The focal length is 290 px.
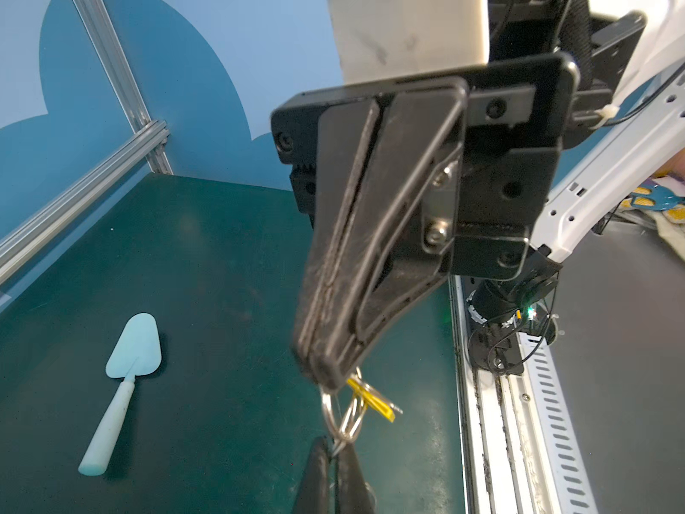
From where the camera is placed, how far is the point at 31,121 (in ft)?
1.517

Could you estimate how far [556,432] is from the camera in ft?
1.195

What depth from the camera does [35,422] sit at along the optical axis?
0.324 m

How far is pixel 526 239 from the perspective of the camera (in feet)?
0.349

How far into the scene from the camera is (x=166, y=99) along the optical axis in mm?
637

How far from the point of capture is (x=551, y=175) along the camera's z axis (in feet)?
0.321

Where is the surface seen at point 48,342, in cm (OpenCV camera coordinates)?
(-44.2, 11.7, 39.6)

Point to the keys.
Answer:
(373,399)

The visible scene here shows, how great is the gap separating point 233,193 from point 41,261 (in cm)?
36.1

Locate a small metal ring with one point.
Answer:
(348, 418)

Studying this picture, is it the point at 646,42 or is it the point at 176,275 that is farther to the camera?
the point at 176,275

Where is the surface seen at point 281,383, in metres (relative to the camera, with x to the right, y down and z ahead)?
(-0.086, 0.164, 0.381)

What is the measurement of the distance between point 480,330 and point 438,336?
0.199ft

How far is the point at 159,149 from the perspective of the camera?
69.0 centimetres

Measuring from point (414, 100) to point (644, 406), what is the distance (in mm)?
547

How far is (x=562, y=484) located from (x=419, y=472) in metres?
0.167

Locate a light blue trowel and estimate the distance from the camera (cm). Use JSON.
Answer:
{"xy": [128, 369], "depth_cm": 36.9}

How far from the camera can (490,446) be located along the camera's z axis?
1.144 feet

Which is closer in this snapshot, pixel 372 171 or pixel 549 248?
pixel 372 171

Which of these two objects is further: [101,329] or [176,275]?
[176,275]
